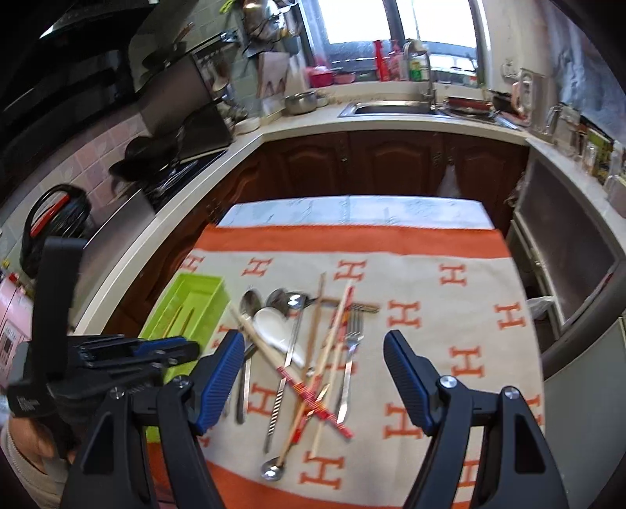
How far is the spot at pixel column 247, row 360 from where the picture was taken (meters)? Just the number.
0.314
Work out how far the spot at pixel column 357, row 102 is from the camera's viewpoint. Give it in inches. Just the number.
42.0
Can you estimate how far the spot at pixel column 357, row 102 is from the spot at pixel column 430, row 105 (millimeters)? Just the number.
401
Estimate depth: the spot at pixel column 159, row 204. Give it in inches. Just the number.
22.0
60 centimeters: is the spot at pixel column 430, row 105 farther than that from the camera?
Yes.
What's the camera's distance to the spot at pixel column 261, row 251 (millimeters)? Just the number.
472
